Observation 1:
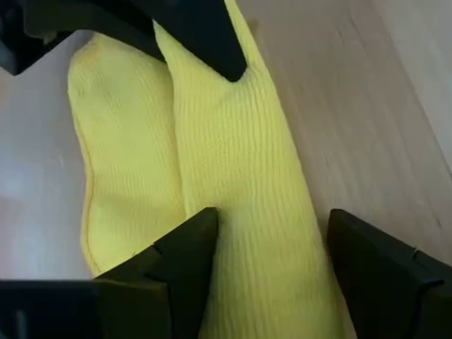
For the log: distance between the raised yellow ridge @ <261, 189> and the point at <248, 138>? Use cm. 1.8
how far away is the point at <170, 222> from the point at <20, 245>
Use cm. 10.0
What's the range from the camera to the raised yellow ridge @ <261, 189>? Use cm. 9.9
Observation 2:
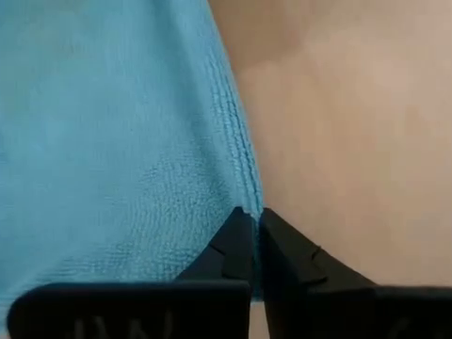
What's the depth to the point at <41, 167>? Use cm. 14.4
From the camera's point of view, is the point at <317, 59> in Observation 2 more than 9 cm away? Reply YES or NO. YES
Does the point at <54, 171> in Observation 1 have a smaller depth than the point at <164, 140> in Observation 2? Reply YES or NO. NO
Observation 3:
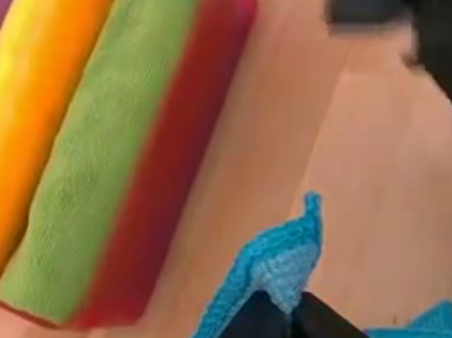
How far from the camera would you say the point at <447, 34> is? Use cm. 18.5
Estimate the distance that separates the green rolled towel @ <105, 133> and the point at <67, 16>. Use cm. 9.7
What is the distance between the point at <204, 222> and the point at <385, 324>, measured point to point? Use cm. 12.0
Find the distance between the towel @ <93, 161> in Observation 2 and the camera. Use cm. 14.1
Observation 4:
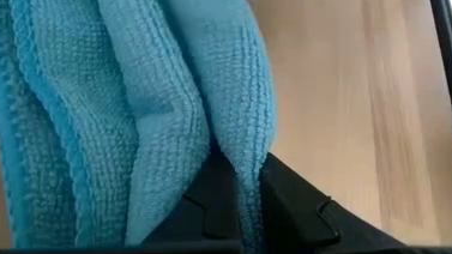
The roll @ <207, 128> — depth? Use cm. 9.9
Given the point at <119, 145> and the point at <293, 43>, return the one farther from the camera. point at <293, 43>
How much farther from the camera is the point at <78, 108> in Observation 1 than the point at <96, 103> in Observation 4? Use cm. 4.5
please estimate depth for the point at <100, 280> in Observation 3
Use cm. 28.3
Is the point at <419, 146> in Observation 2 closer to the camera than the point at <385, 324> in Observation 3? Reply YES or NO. YES
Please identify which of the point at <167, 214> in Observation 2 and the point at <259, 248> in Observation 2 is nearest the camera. point at <259, 248> in Observation 2
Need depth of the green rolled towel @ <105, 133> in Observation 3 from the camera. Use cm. 30.1
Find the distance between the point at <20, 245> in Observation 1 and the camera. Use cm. 16.9
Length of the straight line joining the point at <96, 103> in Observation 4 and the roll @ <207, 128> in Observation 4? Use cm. 3.0
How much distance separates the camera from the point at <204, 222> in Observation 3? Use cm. 34.1
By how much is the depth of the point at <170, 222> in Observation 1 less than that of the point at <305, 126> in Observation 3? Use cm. 21.6
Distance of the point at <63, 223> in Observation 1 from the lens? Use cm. 15.8
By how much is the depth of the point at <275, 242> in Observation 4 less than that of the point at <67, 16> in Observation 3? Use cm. 28.4
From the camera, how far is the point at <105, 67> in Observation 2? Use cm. 15.2
